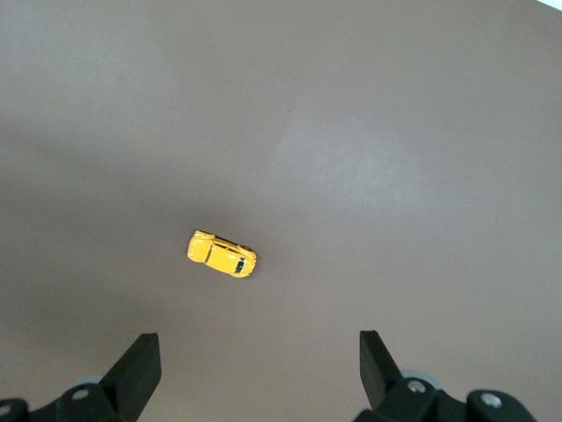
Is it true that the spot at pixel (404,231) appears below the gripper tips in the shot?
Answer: no
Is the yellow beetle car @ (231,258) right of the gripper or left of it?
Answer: left
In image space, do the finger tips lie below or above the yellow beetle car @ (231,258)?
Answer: below
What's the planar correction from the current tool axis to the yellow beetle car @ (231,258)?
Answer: 6.2 cm to the left, 4.8 cm down
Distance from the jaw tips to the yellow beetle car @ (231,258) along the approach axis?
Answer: 33.5 cm
